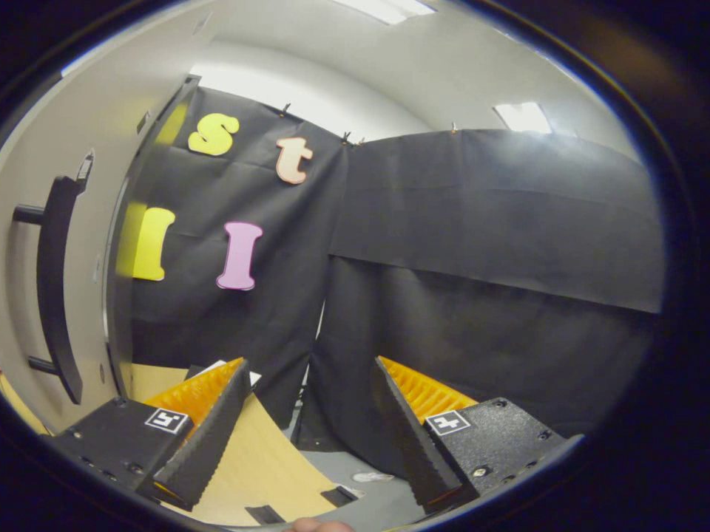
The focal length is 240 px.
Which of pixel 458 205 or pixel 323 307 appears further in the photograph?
pixel 323 307

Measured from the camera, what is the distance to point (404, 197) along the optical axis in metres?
0.919

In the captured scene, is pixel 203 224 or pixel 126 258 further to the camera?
pixel 203 224

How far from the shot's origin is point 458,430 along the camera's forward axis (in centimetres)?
6.4

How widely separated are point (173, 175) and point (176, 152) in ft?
0.351

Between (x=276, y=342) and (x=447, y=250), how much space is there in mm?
828

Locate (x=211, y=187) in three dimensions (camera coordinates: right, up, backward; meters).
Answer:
(-0.505, 0.350, -0.746)

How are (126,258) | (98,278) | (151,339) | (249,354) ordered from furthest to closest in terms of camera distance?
1. (249,354)
2. (151,339)
3. (126,258)
4. (98,278)

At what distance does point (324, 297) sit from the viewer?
3.699 feet

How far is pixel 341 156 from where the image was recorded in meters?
1.091

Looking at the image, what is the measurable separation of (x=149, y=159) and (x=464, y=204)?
0.892 meters

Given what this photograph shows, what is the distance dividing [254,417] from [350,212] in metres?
0.980

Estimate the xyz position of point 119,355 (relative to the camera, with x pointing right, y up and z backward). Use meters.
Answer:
(-0.423, -0.180, -0.255)

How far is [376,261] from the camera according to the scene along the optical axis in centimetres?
96.0

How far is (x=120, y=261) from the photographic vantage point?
27.3 cm

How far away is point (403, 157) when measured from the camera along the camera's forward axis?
936 millimetres

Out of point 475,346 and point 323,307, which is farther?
point 323,307

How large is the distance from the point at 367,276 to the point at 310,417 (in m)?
0.939

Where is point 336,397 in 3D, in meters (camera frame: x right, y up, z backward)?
(-0.057, -0.700, -1.000)

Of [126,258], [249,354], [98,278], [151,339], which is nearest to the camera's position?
[98,278]

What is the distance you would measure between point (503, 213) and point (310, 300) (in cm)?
88.8

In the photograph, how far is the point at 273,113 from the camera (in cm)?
84.3

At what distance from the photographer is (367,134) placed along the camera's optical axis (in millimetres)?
1261
